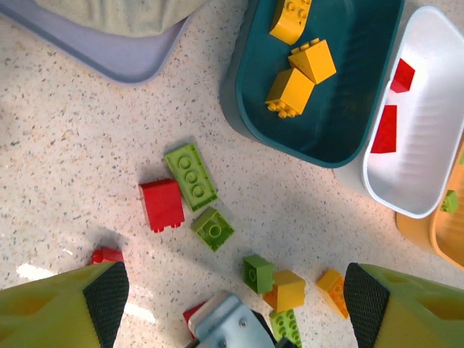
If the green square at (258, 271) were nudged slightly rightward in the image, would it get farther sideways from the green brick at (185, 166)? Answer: Yes
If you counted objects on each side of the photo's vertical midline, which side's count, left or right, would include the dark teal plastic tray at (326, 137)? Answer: Right
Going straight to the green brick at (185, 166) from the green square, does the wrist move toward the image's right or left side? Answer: Left
